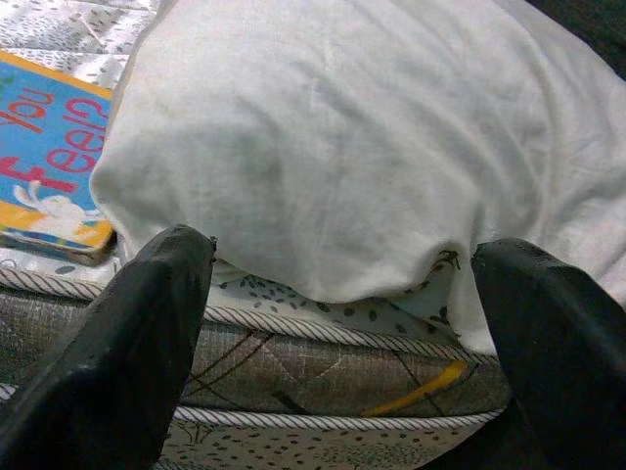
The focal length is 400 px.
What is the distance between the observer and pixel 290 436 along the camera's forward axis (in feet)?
0.94

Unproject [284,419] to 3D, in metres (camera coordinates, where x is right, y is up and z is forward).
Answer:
(-0.021, -0.122, 0.259)

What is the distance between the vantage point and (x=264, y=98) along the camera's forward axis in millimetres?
188

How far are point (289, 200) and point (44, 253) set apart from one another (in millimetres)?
141

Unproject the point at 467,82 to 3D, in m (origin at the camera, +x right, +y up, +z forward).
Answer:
(0.076, 0.075, 0.202)

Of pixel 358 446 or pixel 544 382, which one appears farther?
pixel 358 446

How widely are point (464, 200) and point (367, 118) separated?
0.203 ft

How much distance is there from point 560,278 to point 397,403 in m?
0.23

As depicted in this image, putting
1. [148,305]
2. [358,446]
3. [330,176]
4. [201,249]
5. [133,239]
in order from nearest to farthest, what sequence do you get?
[148,305] < [201,249] < [330,176] < [133,239] < [358,446]

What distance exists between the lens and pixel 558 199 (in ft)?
0.68

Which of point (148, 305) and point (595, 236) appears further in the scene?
point (595, 236)

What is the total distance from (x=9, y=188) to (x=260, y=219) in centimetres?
15.9

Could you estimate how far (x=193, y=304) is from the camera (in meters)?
0.08

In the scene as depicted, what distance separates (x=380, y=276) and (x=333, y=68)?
10.7 centimetres

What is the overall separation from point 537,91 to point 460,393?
0.654 ft

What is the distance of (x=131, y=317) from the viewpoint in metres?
0.06

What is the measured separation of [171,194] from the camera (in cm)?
20.2

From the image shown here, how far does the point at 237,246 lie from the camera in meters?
0.21

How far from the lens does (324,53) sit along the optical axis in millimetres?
195

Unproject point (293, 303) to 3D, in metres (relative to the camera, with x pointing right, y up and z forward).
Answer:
(-0.014, -0.043, 0.242)

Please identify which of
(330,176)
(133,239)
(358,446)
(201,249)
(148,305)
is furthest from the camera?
(358,446)

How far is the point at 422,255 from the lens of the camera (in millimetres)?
198
